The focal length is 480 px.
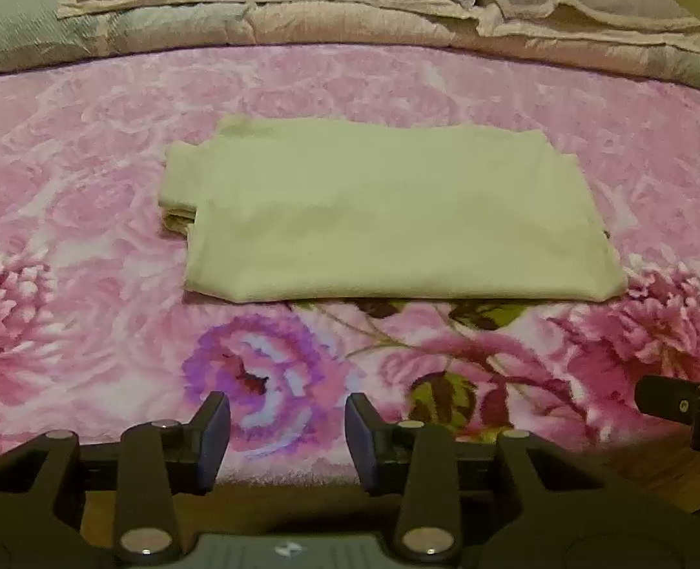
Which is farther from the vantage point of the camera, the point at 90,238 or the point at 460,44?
the point at 460,44

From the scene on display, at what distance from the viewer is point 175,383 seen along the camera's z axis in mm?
293

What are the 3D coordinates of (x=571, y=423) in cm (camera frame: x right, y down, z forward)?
(15.0, 9.0, 28.9)

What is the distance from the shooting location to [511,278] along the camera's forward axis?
14.28 inches

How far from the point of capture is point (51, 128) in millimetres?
530

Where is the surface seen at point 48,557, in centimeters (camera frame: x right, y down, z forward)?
(-3.9, 3.7, 4.8)

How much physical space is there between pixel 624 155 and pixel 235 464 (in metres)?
0.62

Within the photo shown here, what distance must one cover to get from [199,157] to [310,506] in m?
0.33

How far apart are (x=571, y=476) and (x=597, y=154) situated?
23.99 inches

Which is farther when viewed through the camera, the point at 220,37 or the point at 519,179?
the point at 220,37

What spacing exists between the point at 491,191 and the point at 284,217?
19.6cm

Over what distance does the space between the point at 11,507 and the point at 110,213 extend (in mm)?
408

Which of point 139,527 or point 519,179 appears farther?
point 519,179

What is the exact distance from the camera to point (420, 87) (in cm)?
65.7

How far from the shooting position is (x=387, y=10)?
0.73 meters

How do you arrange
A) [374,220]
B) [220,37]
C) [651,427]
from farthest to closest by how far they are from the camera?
1. [220,37]
2. [374,220]
3. [651,427]

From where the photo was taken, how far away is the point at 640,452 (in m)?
0.29

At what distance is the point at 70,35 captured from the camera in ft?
2.16

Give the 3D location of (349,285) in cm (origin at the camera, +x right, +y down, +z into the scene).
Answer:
(0.0, 0.0, 34.7)

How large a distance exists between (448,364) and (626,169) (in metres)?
0.43

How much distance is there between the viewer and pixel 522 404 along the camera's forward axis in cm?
29.8

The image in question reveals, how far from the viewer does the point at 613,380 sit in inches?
12.41

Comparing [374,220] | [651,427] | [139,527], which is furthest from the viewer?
[374,220]
